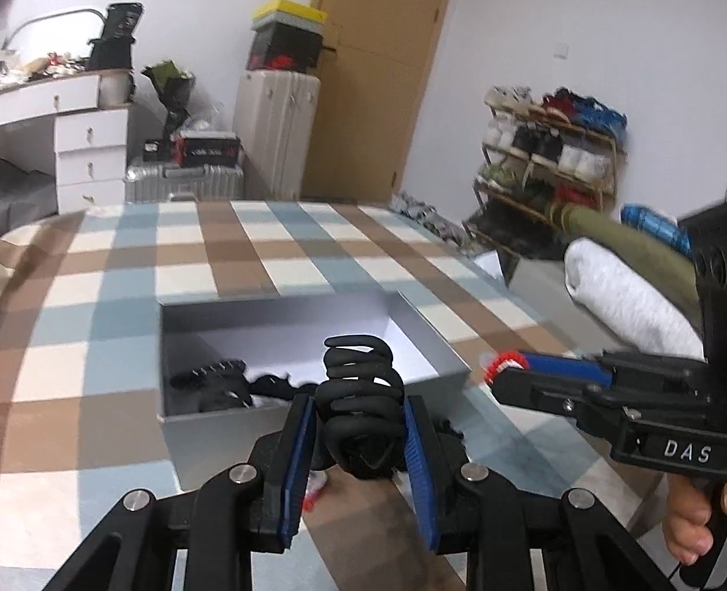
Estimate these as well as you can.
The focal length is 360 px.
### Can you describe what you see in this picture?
A gripper holds a black coiled object in front of an open grey box on a checked surface, with another gripper at the right and suitcases and a shoe rack in the background.

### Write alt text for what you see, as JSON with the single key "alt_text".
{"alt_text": "Black gripper jaws holding a black coiled object near an open grey box on a checked cloth in a room"}

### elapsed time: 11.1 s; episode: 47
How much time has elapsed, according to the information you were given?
The elapsed time is 11.1 s.

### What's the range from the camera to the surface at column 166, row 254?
0.380 m

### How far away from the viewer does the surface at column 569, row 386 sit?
0.131 m

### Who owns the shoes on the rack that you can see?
I can't tell from the photo who owns them.

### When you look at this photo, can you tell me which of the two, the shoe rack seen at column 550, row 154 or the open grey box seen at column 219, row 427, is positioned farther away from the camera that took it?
The shoe rack

